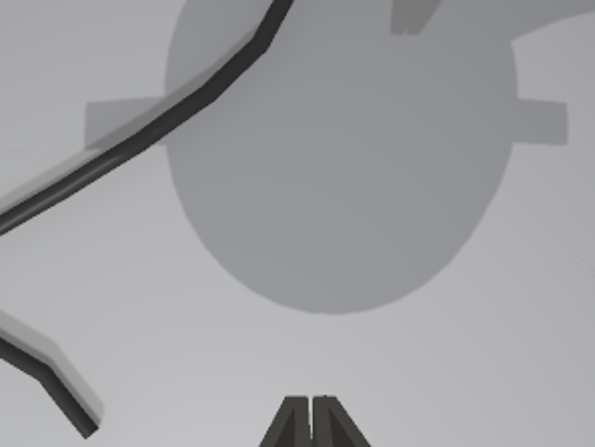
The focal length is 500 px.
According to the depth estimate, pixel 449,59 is 17.2 centimeters from the camera.
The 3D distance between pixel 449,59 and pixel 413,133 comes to 3.3 centimeters.
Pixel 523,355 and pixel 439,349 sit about 3.4 centimeters from each other.
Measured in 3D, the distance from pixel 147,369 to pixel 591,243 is 17.1 centimeters.
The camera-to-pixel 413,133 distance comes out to 16.9 centimeters.
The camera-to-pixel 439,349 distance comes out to 16.5 centimeters.
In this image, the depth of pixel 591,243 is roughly 17.2 centimeters.
